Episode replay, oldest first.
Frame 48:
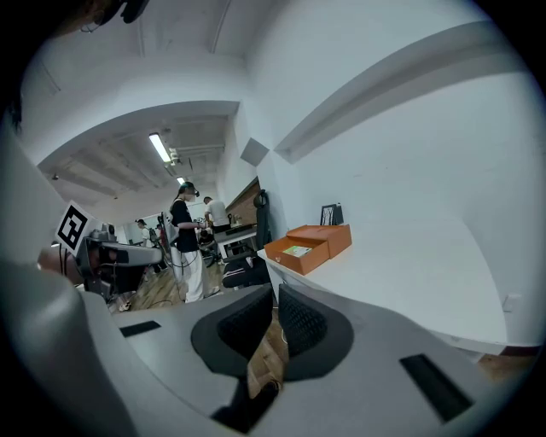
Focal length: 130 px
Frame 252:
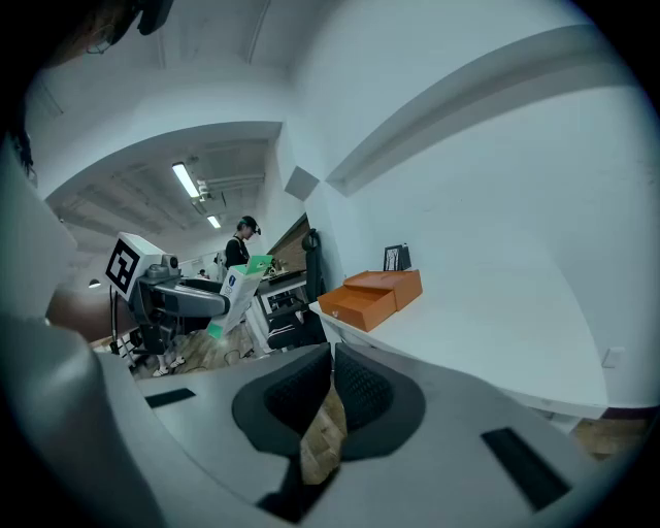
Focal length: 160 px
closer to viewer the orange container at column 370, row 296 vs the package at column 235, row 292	The package.
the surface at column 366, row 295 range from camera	0.55 metres.
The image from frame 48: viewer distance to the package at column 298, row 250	0.51 metres.
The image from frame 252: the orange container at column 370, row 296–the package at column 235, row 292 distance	0.44 metres.
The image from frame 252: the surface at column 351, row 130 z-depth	0.77 metres.
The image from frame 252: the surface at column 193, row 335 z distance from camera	2.91 metres.
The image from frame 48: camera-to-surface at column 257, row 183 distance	2.19 metres.
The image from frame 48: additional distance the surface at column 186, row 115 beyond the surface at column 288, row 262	0.69 metres.
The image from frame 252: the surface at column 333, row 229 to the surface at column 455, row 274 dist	0.87 metres.
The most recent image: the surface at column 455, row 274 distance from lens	0.66 metres.
